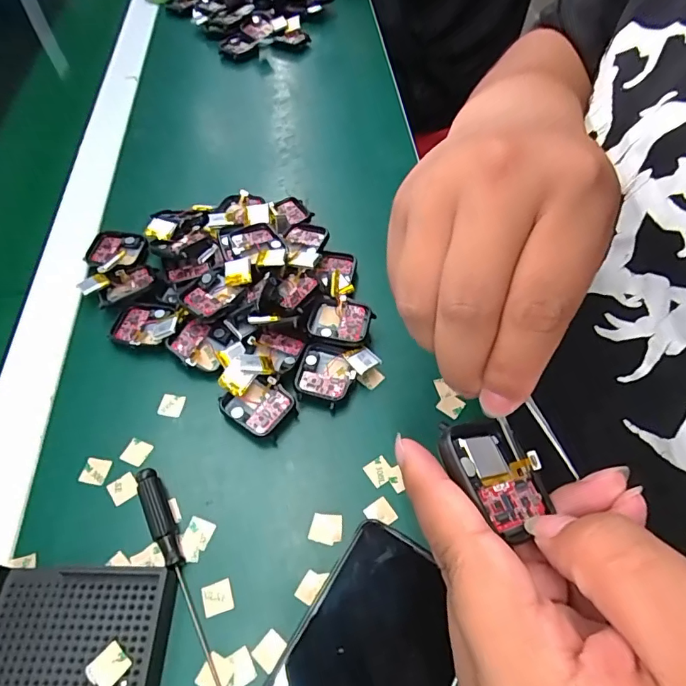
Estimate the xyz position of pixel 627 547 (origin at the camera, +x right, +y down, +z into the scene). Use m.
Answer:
(0.075, 0.054, 0.127)

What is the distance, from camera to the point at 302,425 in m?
0.322

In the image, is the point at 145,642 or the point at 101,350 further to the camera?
the point at 101,350

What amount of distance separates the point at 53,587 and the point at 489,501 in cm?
23.1

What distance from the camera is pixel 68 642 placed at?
236mm

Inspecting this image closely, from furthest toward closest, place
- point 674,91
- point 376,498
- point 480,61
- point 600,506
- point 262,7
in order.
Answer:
point 480,61
point 262,7
point 376,498
point 674,91
point 600,506

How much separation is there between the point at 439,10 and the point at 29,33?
1.163m

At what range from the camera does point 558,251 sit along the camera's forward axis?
0.492ft

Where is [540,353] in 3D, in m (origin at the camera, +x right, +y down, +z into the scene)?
(0.066, 0.003, 0.159)

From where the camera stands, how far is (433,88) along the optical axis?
90.5 centimetres

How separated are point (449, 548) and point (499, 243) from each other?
0.311 feet

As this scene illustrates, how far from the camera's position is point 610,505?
16.6 centimetres

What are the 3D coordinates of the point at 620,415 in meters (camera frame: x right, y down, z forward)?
(0.134, 0.035, 0.232)

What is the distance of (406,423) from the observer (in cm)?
32.0

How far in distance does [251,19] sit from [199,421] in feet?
1.825

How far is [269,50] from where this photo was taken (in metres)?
0.597

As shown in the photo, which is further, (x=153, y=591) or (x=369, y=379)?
(x=369, y=379)

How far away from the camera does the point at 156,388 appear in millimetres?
333

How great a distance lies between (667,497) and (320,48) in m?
0.633

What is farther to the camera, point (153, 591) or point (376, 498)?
point (376, 498)

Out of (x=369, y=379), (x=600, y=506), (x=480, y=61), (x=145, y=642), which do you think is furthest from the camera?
(x=480, y=61)

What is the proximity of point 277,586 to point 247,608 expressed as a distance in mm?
19

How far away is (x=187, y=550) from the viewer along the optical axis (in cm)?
27.4
